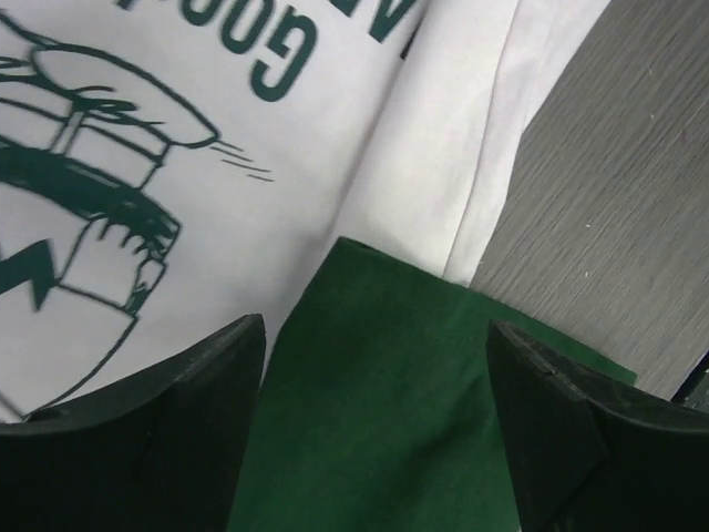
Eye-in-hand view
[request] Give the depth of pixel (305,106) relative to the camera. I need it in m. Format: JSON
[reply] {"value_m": 0.164}
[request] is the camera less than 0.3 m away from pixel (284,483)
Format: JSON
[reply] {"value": true}
